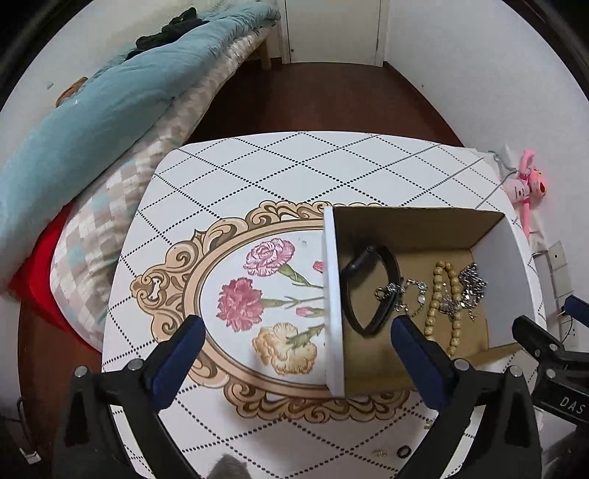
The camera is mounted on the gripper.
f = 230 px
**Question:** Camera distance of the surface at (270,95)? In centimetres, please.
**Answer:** 117.9 centimetres

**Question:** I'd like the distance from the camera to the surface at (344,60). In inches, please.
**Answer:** 57.9 inches

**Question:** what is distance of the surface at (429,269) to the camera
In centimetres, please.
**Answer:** 19.3 centimetres

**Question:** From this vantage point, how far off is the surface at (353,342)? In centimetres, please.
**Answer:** 17.1 centimetres

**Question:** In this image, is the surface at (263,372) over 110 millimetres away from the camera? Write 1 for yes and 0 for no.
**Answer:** 1

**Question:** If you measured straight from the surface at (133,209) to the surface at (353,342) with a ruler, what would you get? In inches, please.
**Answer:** 13.8 inches

